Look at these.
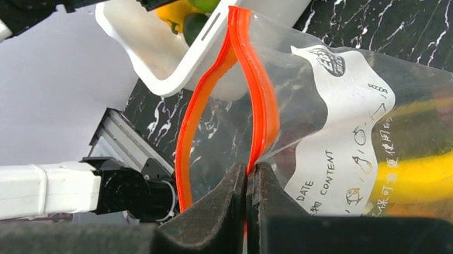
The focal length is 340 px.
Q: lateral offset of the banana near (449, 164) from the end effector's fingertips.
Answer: right by 13.9 centimeters
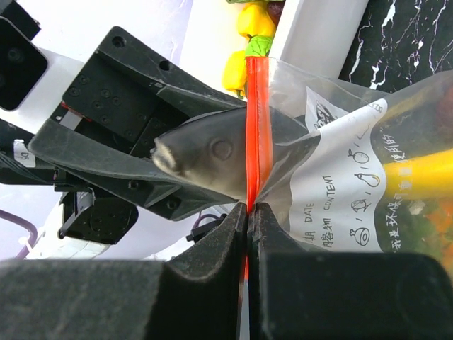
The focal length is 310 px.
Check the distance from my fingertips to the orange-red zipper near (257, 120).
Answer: 4.2 centimeters
